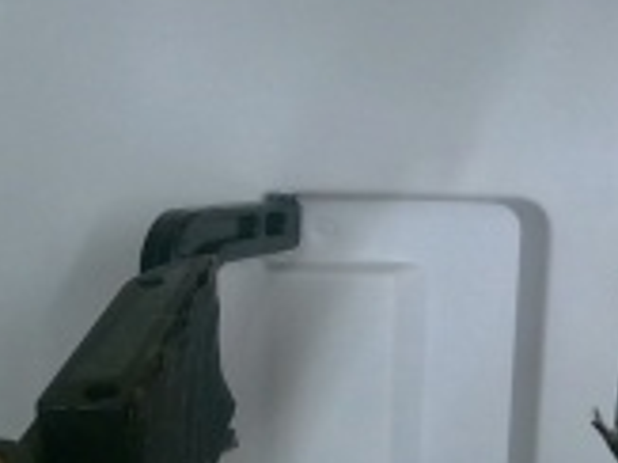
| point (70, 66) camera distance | 17 centimeters |
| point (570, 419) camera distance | 18 centimeters |
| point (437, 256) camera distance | 18 centimeters |
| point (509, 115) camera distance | 17 centimeters |
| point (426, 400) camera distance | 18 centimeters |
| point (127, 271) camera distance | 17 centimeters |
